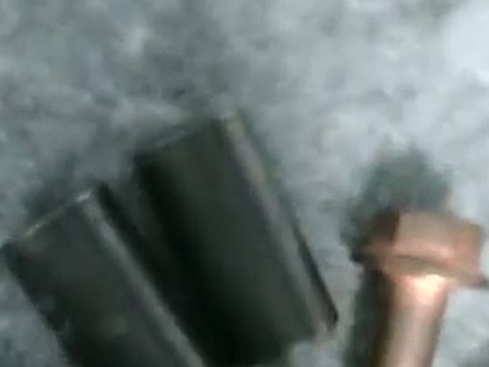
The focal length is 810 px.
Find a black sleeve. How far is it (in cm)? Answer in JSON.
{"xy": [103, 313], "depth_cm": 10.3}
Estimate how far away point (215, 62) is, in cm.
12.1
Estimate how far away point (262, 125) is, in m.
0.122
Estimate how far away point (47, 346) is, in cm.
11.8
